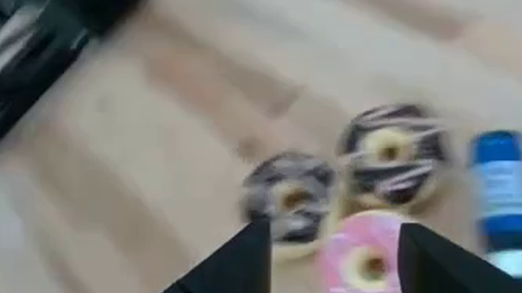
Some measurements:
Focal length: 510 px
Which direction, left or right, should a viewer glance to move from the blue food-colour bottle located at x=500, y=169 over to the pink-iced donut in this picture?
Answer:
Left
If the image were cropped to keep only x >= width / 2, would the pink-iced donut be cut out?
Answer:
No
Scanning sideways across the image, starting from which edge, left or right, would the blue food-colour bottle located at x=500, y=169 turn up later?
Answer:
Left
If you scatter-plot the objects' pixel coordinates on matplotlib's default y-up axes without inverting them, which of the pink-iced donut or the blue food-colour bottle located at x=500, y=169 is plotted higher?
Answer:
The pink-iced donut
